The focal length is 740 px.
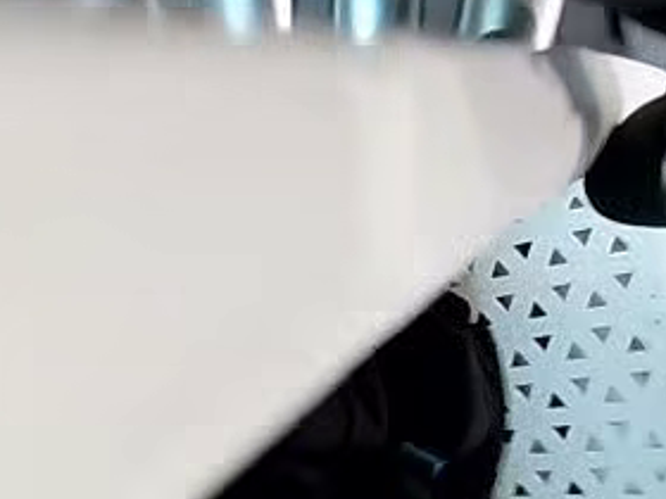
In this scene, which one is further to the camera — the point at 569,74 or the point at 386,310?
the point at 569,74

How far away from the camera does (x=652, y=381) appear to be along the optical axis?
20.1 centimetres

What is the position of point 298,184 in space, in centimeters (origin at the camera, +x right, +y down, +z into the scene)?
(-0.3, -0.6, 6.9)

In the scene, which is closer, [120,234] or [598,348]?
[120,234]

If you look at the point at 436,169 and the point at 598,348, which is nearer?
the point at 436,169

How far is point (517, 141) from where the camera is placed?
0.100 metres

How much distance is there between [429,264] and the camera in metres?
0.087

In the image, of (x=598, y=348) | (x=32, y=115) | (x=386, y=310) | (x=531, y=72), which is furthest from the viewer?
(x=598, y=348)

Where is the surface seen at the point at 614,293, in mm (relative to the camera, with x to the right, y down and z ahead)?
(78, 12, 203)

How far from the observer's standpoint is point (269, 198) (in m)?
0.066

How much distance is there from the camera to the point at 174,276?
0.192 feet

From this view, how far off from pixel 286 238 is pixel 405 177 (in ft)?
0.061

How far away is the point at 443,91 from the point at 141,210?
0.043 metres

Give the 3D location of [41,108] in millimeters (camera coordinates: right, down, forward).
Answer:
(-19, -9, 51)

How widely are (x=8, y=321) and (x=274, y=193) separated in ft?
0.084

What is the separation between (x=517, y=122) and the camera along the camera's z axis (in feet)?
0.326

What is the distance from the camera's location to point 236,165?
0.207ft

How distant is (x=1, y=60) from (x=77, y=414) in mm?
24

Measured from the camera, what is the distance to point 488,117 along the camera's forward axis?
94 millimetres

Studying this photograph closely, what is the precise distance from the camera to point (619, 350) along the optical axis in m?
0.205

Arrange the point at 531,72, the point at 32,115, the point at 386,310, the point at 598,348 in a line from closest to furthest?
1. the point at 32,115
2. the point at 386,310
3. the point at 531,72
4. the point at 598,348

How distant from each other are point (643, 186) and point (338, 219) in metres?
0.052

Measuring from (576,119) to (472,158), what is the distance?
0.033 meters
